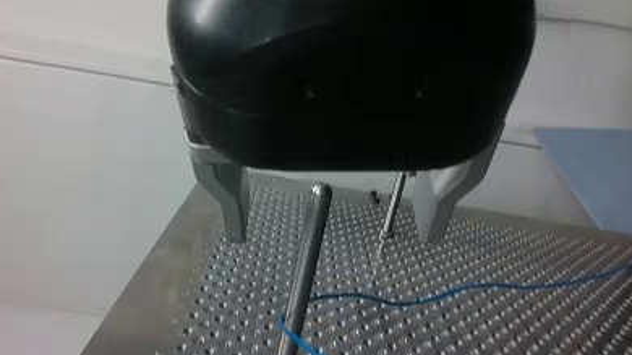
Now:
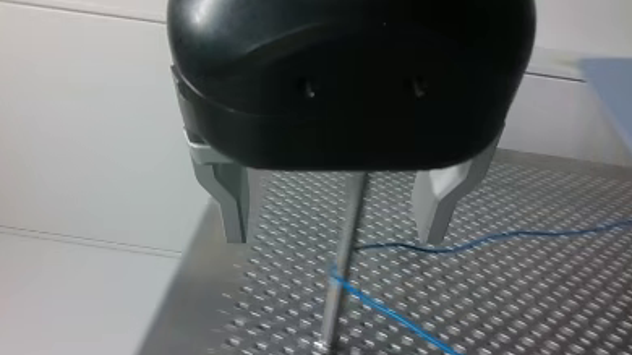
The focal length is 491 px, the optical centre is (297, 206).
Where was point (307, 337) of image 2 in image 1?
out of view
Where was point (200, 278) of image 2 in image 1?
[130, 333]
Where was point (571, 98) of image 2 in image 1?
[527, 161]
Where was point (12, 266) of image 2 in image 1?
out of view
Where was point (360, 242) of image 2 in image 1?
[317, 295]
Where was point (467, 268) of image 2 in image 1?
[432, 324]
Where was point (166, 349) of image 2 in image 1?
out of view
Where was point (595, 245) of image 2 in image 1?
[563, 302]
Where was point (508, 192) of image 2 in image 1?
[471, 247]
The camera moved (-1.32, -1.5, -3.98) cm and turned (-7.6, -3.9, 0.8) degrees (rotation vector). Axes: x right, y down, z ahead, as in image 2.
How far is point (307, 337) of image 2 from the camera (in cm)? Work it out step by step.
Match in image 1: out of view, so can't triangulate
Estimated depth ~ 37.2 cm
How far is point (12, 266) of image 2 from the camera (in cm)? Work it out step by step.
Match in image 1: out of view, so can't triangulate
Estimated depth ~ 139.4 cm
